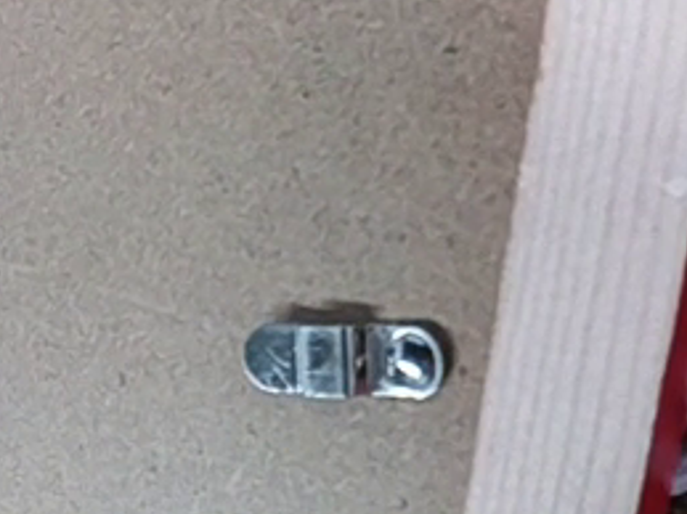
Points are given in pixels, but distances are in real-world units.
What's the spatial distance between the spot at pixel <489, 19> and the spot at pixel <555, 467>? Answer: approximately 1.8 inches
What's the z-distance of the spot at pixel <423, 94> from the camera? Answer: approximately 3.7 inches
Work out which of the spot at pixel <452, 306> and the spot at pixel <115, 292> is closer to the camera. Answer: the spot at pixel <452, 306>
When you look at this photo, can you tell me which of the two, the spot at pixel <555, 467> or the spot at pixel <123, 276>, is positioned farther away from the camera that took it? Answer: the spot at pixel <123, 276>
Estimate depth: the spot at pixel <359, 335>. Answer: approximately 3.9 inches
